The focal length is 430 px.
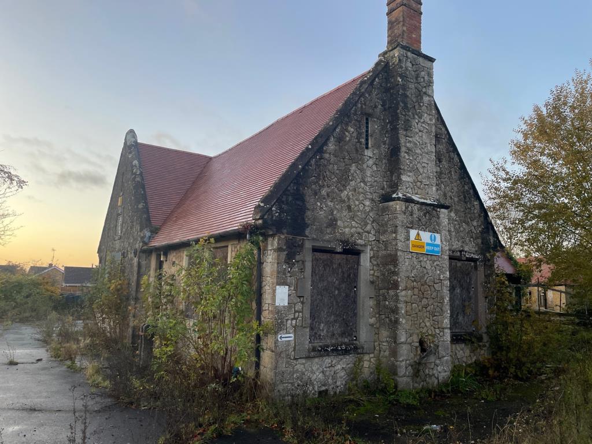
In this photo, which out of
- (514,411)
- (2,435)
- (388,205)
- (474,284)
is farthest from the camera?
(474,284)

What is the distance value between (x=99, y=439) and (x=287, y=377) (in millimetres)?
3243

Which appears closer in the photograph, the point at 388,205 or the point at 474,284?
the point at 388,205

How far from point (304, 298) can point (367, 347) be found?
6.36 feet

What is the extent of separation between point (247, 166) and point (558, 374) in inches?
405

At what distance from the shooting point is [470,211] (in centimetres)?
1222

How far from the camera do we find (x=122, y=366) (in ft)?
31.2

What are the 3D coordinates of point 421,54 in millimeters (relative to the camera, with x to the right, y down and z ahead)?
(3142, -4216, 10812)

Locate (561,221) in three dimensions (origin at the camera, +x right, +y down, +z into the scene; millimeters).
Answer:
(9026, -10, 14633)

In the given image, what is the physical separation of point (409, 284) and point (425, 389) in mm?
2276

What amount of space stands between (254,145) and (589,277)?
37.8ft

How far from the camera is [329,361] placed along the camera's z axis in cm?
869

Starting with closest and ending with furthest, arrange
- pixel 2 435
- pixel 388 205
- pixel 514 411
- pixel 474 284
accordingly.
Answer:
pixel 2 435
pixel 514 411
pixel 388 205
pixel 474 284

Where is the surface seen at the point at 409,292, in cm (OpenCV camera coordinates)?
(248, 154, 939)

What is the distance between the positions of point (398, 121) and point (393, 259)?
3263mm

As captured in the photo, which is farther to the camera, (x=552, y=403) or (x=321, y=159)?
(x=321, y=159)

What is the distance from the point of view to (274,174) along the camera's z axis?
10.2 m

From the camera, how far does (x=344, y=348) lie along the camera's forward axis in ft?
29.2

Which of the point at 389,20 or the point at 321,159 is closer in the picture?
the point at 321,159

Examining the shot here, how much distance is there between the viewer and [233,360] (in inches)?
328

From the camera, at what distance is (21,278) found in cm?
2830

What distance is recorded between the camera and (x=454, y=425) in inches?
288

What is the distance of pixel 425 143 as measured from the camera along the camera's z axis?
34.5ft
